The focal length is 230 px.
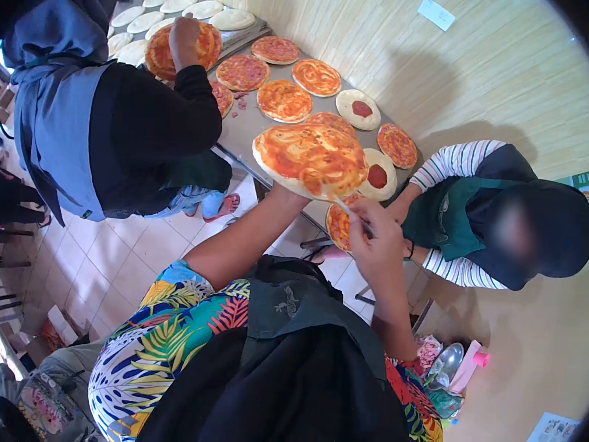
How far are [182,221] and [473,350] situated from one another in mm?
1823

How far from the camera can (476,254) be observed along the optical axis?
48.1 centimetres

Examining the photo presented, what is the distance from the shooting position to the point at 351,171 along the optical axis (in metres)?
0.353

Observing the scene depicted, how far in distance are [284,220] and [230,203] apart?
1.047m

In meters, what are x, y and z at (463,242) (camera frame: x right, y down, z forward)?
(0.468, 0.054, 0.497)

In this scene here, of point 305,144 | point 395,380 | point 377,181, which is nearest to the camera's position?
point 395,380

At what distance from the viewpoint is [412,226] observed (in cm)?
76.4

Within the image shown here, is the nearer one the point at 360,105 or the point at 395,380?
the point at 395,380

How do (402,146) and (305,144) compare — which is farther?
(402,146)

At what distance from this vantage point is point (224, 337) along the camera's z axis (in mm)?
175

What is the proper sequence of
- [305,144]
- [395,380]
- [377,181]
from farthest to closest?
[377,181] → [305,144] → [395,380]

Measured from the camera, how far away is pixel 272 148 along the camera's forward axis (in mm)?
341

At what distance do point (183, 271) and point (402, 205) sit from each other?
2.041 feet

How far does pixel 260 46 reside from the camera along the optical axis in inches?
29.39

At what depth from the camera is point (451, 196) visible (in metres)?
0.512

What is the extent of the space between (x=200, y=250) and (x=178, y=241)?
1050mm

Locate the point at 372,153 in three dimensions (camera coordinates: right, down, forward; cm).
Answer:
(28.7, -25.3, 77.8)

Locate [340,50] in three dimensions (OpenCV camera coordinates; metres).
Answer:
(0.189, -0.689, 0.708)

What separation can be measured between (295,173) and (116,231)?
143.9 centimetres

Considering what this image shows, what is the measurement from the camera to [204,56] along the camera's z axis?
1.395ft

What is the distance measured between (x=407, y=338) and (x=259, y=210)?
0.324 m

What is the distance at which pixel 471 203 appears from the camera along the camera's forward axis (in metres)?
0.441
